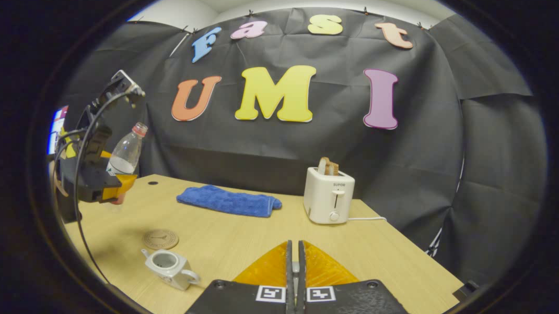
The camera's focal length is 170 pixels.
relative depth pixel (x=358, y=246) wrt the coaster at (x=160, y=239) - 0.05 m
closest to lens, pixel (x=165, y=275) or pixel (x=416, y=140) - pixel (x=165, y=275)
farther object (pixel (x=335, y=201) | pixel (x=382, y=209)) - pixel (x=382, y=209)
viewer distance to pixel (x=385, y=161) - 0.60 m
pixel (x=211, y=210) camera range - 0.51 m
